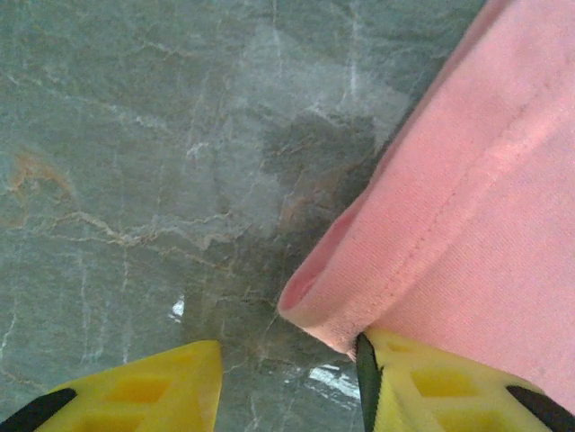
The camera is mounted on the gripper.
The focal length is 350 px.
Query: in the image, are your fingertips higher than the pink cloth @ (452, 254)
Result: No.
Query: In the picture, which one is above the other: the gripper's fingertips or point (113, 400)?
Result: In the picture, the gripper's fingertips are above point (113, 400).
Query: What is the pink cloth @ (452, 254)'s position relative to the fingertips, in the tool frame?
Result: 41 mm right, 25 mm up and 7 mm forward in the hand's frame.
